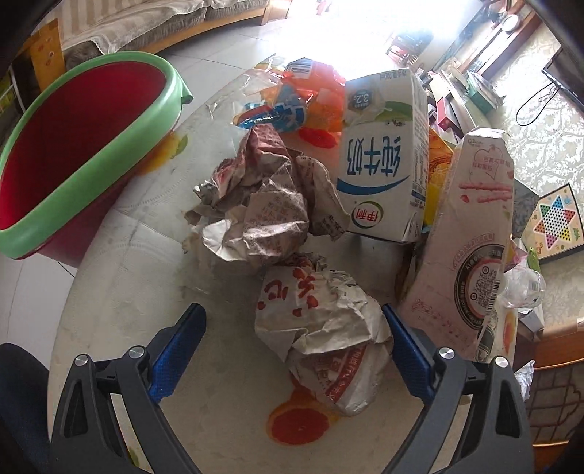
Input: Quick one: how much further out is the spot at x=159, y=77 than the spot at x=331, y=340? (Unit: centimetres)
Output: 7.1 cm
Input: Quick one: how much further out is the spot at x=197, y=147 than the spot at x=471, y=268? (Unit: centimetres)
Output: 7.3 cm
Input: Give me the depth of the spot at x=383, y=343. (Unit: centimetres)
Output: 7.8 cm
Input: Can you tell how far the spot at x=246, y=424 is from the camera? (Unit: centimetres)
Output: 9.7 cm
Input: What's the straight distance from the spot at x=471, y=268 over to the spot at x=331, y=340? (Unit: centimetres)
Output: 6.8 cm
Input: Depth estimate for the spot at x=440, y=279, please. (Unit: centimetres)
Output: 8.6 cm
